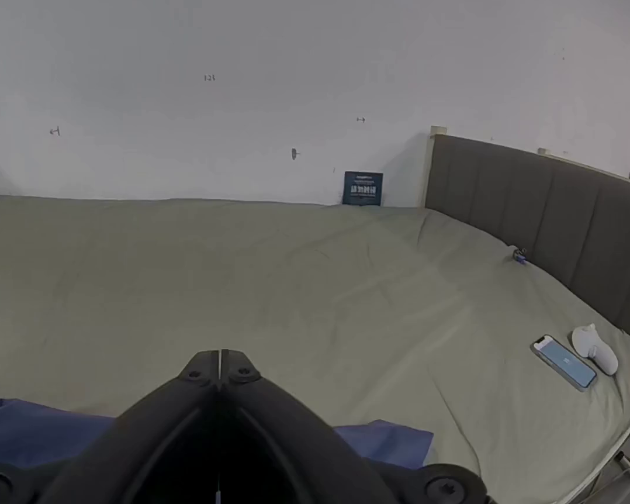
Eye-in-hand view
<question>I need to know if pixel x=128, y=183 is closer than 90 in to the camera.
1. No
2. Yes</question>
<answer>2</answer>
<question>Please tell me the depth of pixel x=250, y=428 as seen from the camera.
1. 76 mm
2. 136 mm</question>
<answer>1</answer>
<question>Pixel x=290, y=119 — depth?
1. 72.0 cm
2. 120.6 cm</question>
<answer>2</answer>
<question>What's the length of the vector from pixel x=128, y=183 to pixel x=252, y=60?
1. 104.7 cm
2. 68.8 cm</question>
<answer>2</answer>
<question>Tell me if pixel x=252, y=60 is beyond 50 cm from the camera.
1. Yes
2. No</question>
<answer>1</answer>
